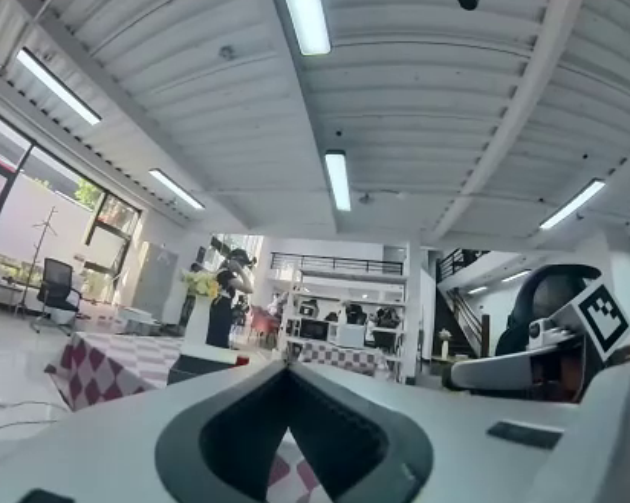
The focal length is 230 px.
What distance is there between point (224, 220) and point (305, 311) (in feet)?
9.15

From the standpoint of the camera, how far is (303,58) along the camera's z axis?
1585mm

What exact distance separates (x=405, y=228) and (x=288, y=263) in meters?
3.64

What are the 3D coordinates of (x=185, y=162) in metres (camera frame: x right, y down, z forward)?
(-1.884, -1.310, 2.941)

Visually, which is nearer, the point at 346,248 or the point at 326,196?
the point at 326,196

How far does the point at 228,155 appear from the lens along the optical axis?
289.6 cm

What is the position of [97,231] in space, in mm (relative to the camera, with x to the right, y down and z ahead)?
(-4135, -347, 3297)

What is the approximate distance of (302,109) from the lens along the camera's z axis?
6.054ft

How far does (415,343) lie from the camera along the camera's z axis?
3.73 m

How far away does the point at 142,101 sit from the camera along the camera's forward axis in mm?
1941

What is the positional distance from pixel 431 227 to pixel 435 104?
9.219 feet

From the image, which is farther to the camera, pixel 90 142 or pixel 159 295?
pixel 159 295

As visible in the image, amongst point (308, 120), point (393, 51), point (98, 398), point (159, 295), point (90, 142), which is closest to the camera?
point (98, 398)

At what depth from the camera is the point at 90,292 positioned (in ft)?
10.73

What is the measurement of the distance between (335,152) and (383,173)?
107.0 centimetres

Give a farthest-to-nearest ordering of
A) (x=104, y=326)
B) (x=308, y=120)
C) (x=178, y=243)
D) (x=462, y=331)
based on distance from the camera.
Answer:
(x=462, y=331)
(x=178, y=243)
(x=104, y=326)
(x=308, y=120)

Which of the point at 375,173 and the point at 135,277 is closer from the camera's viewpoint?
the point at 375,173

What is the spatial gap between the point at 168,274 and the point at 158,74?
4.21 meters

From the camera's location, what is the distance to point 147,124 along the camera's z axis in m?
2.18

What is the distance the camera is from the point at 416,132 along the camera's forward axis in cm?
221.6

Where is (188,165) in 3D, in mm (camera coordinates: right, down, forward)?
(-1871, -1286, 3013)

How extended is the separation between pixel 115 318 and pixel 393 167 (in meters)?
5.53

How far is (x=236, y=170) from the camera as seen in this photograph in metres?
3.25
